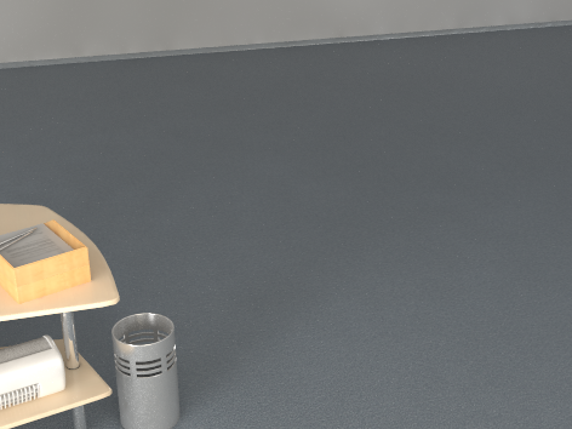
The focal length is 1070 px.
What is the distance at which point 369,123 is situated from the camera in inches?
252

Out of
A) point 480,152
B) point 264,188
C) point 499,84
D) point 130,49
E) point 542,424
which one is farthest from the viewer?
point 130,49

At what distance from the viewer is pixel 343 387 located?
3974 mm

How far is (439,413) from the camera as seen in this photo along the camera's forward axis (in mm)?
3817

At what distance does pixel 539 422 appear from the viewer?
3759 mm

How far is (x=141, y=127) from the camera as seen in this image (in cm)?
636

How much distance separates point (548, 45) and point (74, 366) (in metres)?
5.24

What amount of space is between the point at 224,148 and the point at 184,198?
67cm

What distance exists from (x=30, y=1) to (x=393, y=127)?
104 inches

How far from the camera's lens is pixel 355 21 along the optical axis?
7858mm

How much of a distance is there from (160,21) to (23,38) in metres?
0.92

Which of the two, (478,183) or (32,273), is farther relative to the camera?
(478,183)

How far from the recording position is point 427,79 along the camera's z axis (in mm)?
7120

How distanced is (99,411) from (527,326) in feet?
5.68

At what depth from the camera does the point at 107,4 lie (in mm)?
7371

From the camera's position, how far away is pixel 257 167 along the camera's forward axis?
5.82 m

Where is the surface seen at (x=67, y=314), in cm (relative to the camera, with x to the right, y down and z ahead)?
(-70, 32, 352)

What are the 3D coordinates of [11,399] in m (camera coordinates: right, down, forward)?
(-0.86, 0.58, 3.42)

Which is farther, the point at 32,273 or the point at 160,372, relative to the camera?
the point at 160,372

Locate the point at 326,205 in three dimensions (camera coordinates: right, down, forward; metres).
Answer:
(0.20, -0.05, 5.39)

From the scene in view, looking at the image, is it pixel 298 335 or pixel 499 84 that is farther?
pixel 499 84

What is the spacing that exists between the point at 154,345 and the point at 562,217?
2472 millimetres

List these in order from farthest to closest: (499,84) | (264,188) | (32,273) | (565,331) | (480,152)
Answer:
(499,84) → (480,152) → (264,188) → (565,331) → (32,273)
